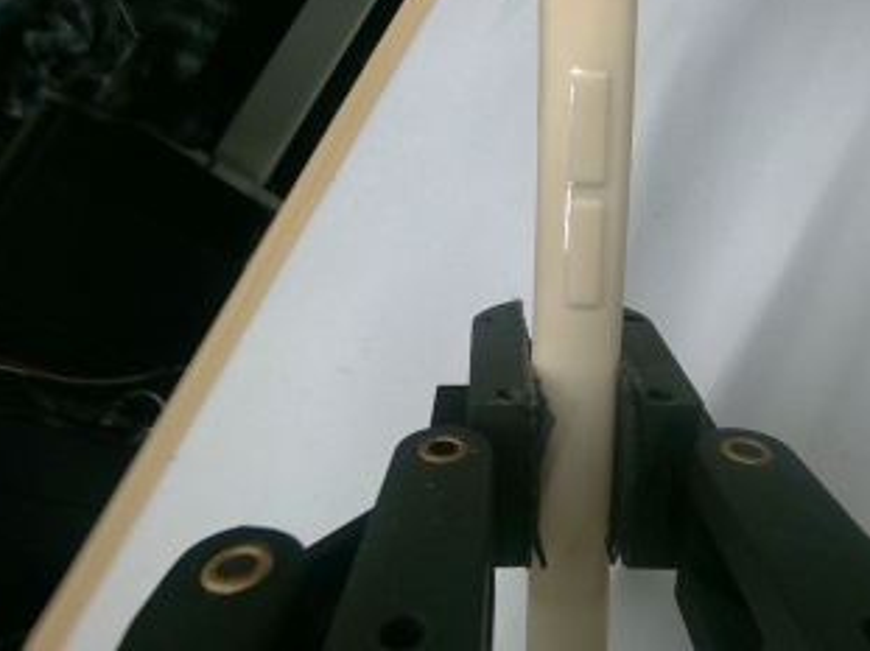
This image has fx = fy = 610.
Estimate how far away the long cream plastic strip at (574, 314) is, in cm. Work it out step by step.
Real span ~ 1.3 cm
Edges: (531, 314), (623, 316)
Span in the image = sqrt((623 - 531)**2 + (316 - 314)**2) = 92 px
Depth = focal length * real span / span in the image = 610 * 1.3 / 92 = 8.6 cm
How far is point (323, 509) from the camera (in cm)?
27.0
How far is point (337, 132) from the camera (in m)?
0.47
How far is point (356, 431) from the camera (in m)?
0.28
